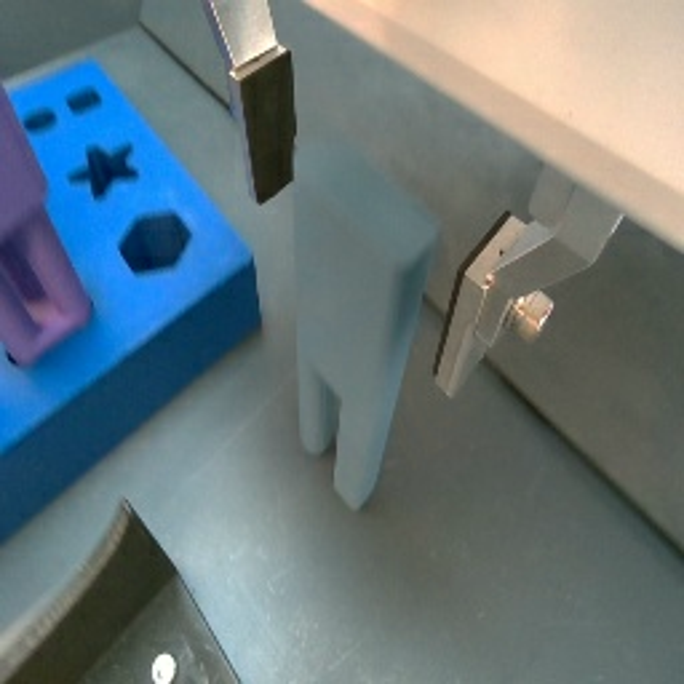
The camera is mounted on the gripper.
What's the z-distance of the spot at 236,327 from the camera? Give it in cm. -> The depth is 27.7 centimeters.
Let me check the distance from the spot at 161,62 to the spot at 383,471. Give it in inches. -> Around 15.8 inches, point to point.
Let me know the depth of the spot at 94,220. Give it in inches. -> Depth: 10.3 inches.
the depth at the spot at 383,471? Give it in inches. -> Roughly 9.9 inches from the viewpoint.
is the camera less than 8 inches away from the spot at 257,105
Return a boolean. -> true
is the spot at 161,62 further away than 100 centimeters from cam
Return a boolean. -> false
